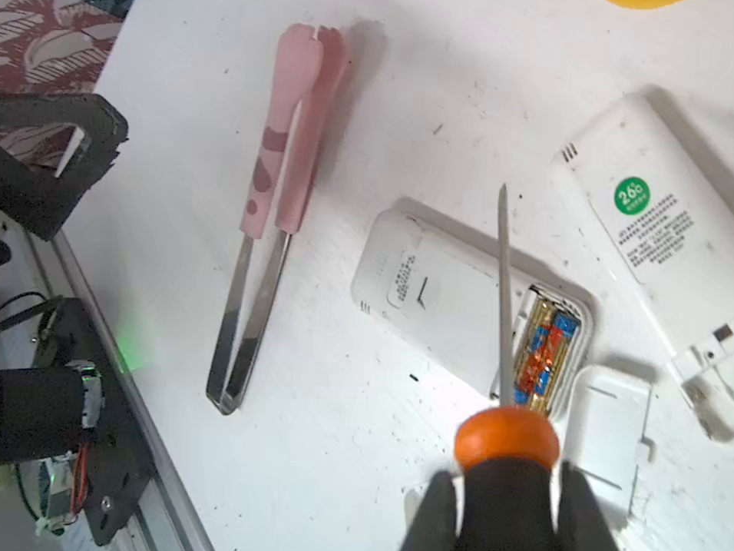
What's the distance to point (607, 14) from the camera position?

The distance from the camera to point (607, 14) is 0.215 m.

Camera distance of point (711, 468)?

The z-distance from the camera to point (711, 468) is 0.178 m.

Depth to point (33, 21), please.

The picture puts point (33, 21) at a depth of 0.612 m.

Based on this photo, what's the distance between point (711, 468) and point (246, 471)?

Going straight from point (711, 468) to point (246, 471) covers 0.278 m.

